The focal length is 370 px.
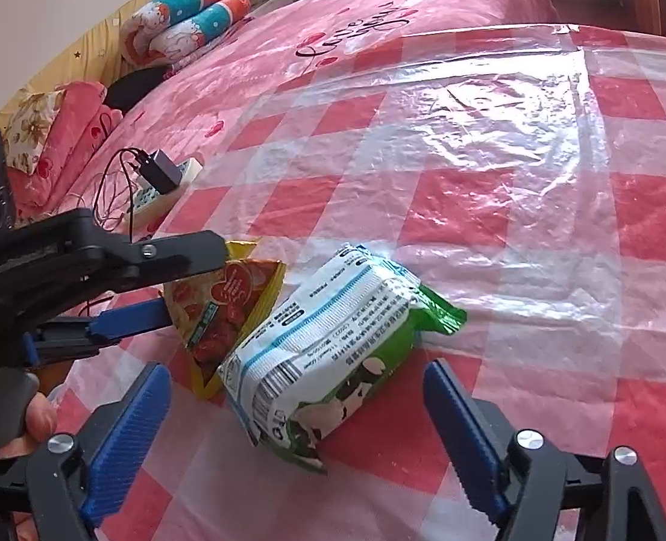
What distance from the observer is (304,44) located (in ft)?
2.70

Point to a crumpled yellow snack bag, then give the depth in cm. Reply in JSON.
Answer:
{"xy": [231, 308], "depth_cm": 17.5}

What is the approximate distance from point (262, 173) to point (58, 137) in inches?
57.76

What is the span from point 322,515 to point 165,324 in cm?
14.6

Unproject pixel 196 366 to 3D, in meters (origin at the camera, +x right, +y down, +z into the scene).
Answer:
(-0.070, 0.050, 0.178)

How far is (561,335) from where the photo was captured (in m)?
0.12

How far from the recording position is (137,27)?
4.684ft

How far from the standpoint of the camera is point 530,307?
137 millimetres

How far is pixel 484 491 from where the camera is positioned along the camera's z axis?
6.9 cm

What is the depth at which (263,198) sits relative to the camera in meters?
0.27

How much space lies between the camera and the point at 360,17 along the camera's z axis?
31.68 inches

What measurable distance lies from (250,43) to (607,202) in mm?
1433

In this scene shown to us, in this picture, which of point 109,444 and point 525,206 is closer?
point 109,444

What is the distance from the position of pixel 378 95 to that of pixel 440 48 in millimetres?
87

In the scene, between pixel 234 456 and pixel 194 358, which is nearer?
pixel 234 456

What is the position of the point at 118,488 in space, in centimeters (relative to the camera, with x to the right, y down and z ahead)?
(-5.0, 5.3, 6.7)

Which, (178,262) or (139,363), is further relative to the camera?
(139,363)

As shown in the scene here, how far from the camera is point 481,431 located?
7.9cm
